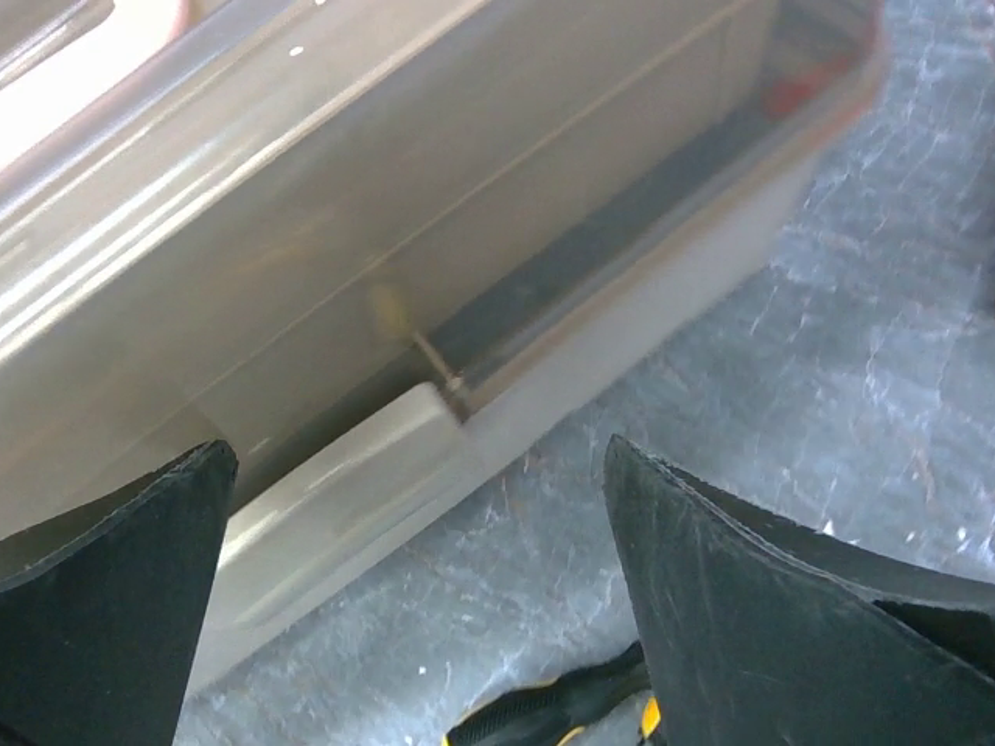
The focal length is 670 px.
Query: Euclidean distance, fingertips → the small screwdriver near (537, 715)?
Result: 138 mm.
